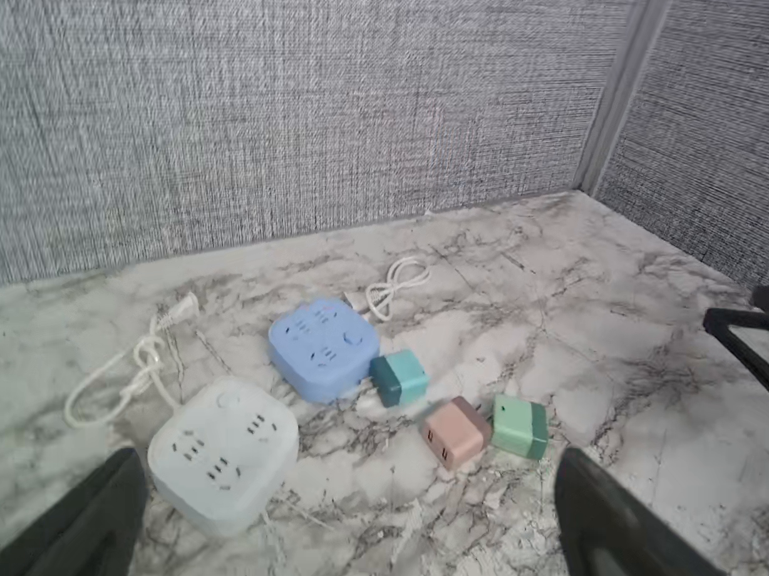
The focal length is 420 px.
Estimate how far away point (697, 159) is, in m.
0.694
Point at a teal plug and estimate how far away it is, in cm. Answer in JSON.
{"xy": [520, 419], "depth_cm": 37.0}
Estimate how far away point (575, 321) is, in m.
0.518
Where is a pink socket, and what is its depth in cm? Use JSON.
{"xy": [457, 432], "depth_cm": 35.6}
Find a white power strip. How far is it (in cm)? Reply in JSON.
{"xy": [223, 450], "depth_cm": 32.6}
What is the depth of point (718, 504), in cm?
34.7
